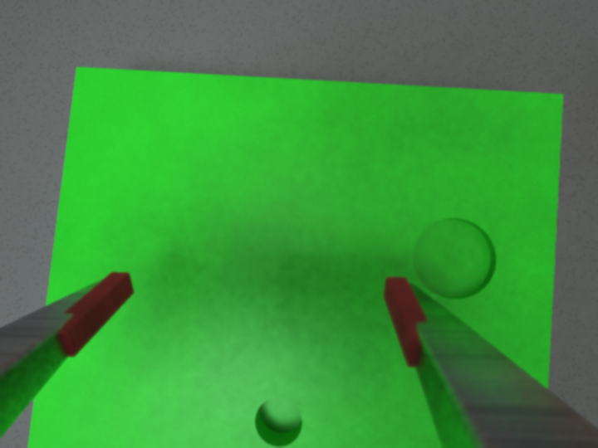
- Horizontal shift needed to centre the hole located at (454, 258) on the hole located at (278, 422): 8cm
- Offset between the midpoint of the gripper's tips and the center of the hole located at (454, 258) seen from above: 7cm
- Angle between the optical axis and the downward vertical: 5 deg
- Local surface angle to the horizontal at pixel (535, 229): 0 deg
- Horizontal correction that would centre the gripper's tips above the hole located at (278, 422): 5cm
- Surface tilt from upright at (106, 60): 90 deg
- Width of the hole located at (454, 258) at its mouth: 3cm
